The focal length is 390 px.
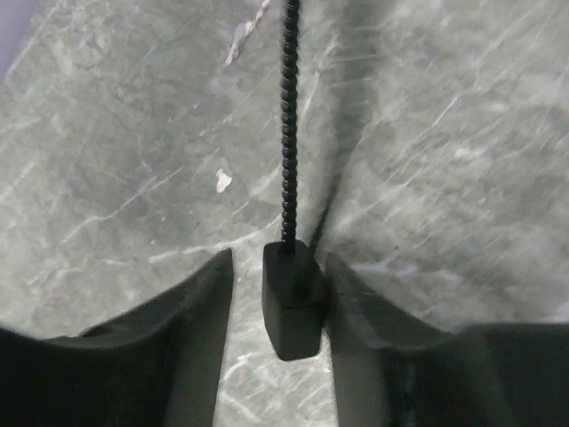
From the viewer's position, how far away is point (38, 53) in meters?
0.36

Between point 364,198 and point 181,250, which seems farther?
point 181,250

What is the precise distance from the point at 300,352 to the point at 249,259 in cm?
6.3

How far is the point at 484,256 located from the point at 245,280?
105 mm

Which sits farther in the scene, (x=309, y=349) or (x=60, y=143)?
(x=60, y=143)

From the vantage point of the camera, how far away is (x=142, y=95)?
10.00 inches

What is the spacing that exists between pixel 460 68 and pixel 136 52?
0.705 ft

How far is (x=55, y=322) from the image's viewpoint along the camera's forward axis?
0.916 ft

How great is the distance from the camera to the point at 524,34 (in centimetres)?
13.1

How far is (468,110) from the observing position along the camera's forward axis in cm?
13.8

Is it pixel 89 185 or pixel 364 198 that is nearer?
pixel 364 198

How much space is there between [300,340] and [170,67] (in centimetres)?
19.0

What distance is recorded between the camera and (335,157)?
0.547ft

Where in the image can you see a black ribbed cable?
[290, 116]

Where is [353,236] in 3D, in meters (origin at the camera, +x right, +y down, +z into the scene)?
(0.028, 0.009, 0.157)

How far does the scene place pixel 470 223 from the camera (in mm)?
133

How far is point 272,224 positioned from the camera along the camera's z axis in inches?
7.13

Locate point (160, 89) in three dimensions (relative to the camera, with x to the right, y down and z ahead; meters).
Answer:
(-0.078, -0.078, 0.244)
